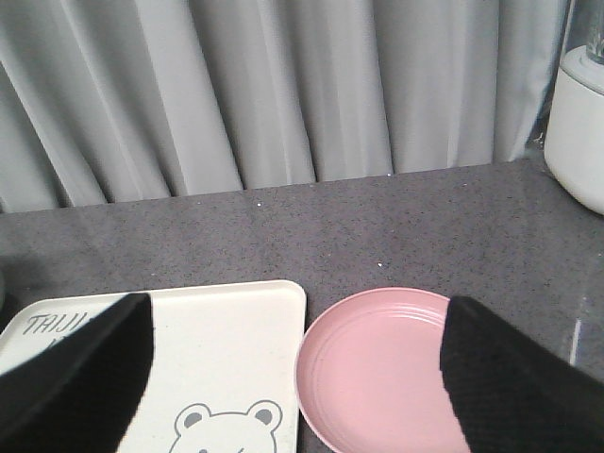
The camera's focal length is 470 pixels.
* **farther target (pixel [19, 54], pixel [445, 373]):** pixel [19, 54]
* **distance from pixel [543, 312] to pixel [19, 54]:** 77.1 cm
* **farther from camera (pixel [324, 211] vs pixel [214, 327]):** pixel [324, 211]
